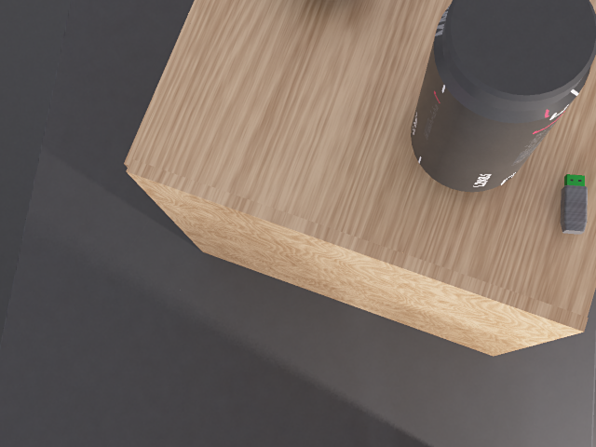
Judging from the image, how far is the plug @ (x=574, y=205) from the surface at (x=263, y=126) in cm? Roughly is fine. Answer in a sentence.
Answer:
It comes to 19 cm.
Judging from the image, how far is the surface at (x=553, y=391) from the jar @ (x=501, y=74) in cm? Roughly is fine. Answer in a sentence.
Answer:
It comes to 44 cm.
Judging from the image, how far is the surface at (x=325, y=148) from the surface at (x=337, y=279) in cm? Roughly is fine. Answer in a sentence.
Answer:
It comes to 15 cm.
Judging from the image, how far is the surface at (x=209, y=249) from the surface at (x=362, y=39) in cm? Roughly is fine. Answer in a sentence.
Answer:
It comes to 28 cm.
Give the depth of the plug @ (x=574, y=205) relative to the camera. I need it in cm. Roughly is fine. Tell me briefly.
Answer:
About 44 cm.
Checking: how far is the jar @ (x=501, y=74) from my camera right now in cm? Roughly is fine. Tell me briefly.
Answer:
32 cm, roughly.
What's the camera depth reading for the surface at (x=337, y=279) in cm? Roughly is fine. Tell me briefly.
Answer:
Roughly 58 cm from the viewpoint.
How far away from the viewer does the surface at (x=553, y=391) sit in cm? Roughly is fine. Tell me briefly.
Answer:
About 68 cm.
